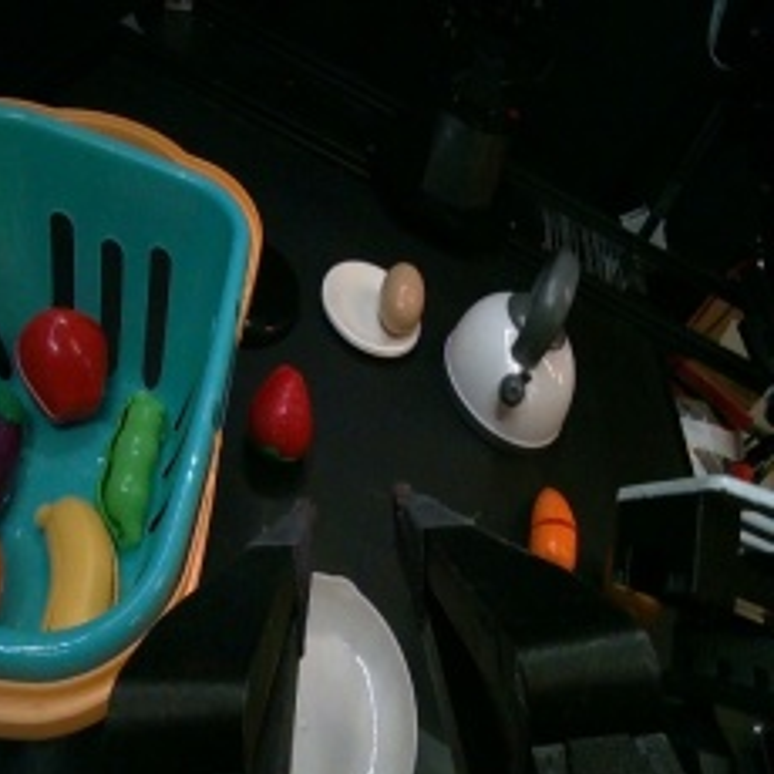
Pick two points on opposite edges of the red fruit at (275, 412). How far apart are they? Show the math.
Actual span ≈ 4.4 cm
Edge pixels: (250, 412), (311, 412)
Span in the image = 311 - 250 = 61 px
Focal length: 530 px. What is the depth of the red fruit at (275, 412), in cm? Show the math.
Depth = focal length * actual span / span in the image = 530 * 4.4 / 61 = 38.2 cm
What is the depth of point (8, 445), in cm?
31.2
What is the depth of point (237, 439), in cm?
40.7
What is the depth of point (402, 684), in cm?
31.6
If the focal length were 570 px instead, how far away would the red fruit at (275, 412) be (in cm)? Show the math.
Depth = focal length * actual span / span in the image = 570 * 4.4 / 61 = 41.1 cm
